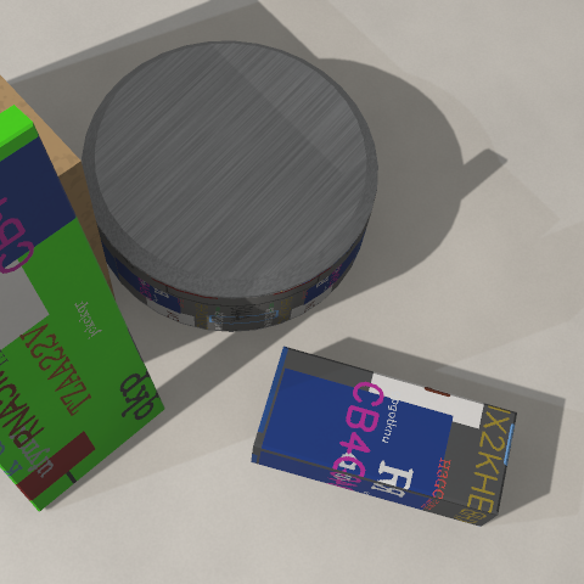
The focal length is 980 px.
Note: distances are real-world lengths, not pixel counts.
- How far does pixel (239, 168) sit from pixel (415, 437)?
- 9.0 cm
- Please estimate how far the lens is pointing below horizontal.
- 67 deg
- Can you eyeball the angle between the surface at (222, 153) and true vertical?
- 90 deg
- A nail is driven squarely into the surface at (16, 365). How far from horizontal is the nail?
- 14 deg
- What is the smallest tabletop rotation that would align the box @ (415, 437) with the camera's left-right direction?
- 16 deg
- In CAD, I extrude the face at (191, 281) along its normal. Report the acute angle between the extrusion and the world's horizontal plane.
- 45 deg
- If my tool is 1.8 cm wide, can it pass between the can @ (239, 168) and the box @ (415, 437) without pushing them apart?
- No
